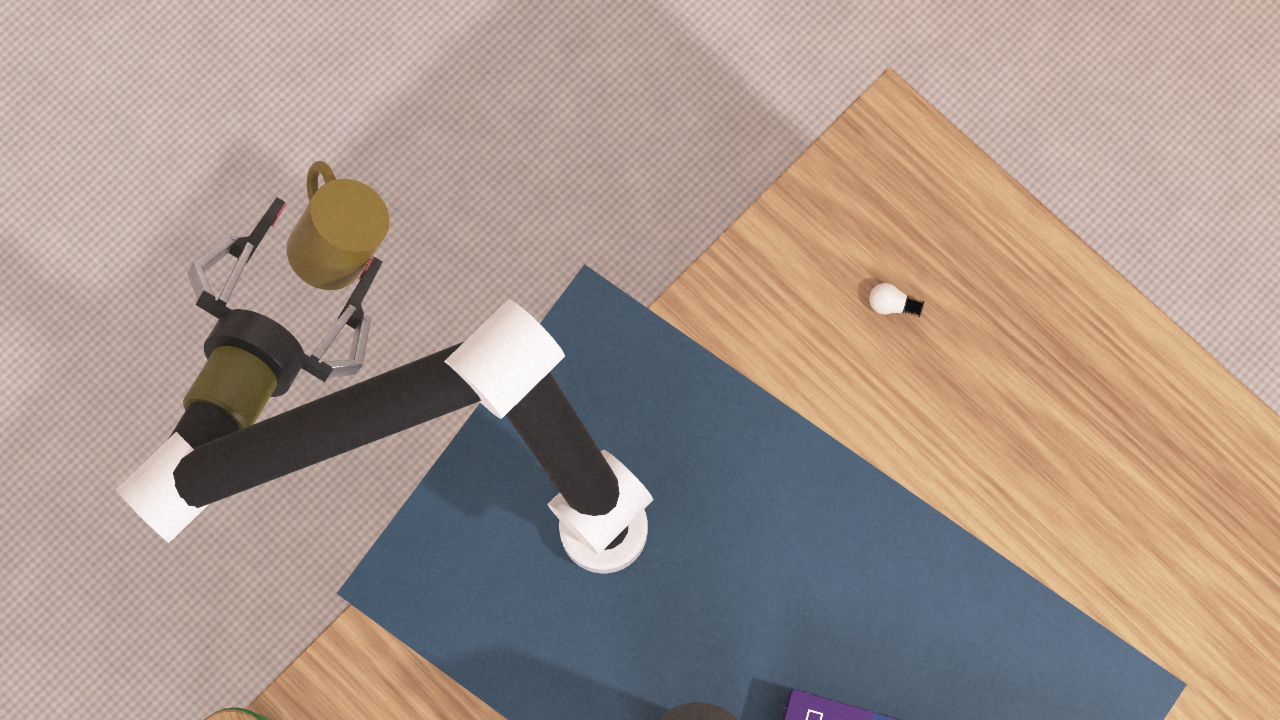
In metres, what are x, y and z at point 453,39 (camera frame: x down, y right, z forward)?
(-0.408, -0.237, 2.837)

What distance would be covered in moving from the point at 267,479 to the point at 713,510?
472 mm

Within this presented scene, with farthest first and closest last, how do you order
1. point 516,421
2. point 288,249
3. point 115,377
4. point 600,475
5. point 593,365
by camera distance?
1. point 115,377
2. point 593,365
3. point 288,249
4. point 600,475
5. point 516,421

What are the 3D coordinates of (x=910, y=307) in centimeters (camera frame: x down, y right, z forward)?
(-4.9, 25.0, 206.5)

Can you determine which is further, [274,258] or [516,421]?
[274,258]

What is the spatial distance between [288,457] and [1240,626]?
88.4cm

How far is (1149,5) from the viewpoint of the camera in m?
2.845

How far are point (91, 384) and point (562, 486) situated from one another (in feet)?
3.667

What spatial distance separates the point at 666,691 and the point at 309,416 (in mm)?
483

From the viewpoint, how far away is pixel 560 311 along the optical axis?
2.085 meters

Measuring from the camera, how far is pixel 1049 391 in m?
2.067

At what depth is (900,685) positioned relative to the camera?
2005mm

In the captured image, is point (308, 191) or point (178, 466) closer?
point (178, 466)

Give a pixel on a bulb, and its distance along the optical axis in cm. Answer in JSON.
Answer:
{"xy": [893, 301], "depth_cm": 206.0}

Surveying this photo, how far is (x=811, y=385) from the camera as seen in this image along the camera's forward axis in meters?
2.069

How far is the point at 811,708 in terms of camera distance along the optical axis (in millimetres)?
1946

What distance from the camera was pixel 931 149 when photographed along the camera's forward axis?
2.121 m

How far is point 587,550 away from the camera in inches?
78.69
